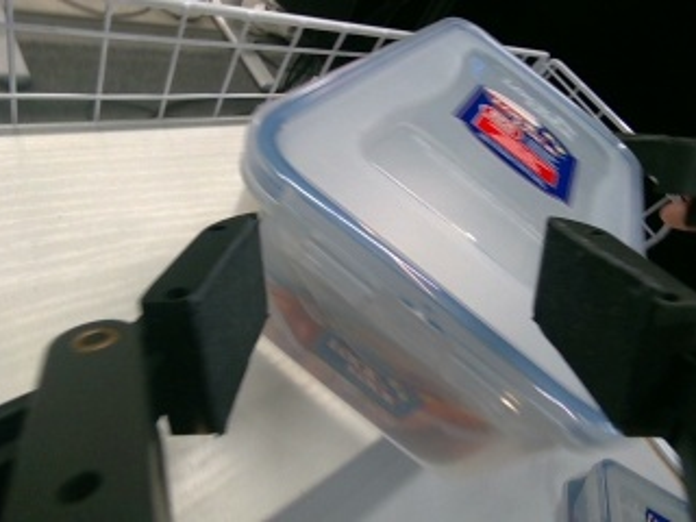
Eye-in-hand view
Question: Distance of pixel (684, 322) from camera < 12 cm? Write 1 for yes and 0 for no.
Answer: 1

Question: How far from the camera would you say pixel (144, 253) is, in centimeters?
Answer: About 37.3 cm.

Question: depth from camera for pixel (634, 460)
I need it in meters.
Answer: About 0.511 m from the camera.

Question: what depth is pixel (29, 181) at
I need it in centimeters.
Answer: Looks like 36.9 cm.

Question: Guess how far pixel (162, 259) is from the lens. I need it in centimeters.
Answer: The depth is 37.5 cm.

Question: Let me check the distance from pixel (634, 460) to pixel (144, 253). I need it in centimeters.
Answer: About 54.8 cm apart.

